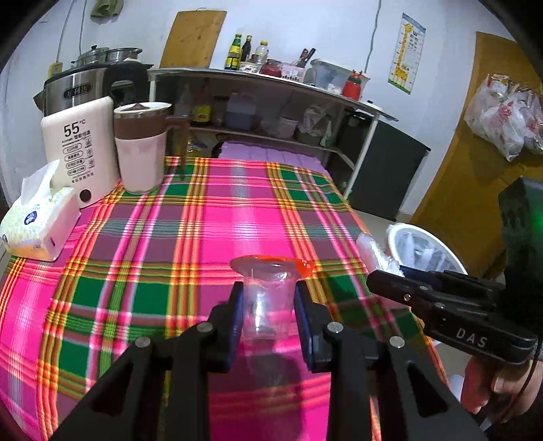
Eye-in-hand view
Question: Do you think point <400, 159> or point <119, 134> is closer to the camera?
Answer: Point <119, 134>

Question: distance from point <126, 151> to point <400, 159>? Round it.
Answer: Approximately 152 cm

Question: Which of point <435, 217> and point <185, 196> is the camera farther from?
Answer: Point <435, 217>

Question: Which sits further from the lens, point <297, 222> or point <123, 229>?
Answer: Point <297, 222>

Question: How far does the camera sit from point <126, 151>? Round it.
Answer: Approximately 23 cm

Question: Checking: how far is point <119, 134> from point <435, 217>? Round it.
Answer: Approximately 180 cm

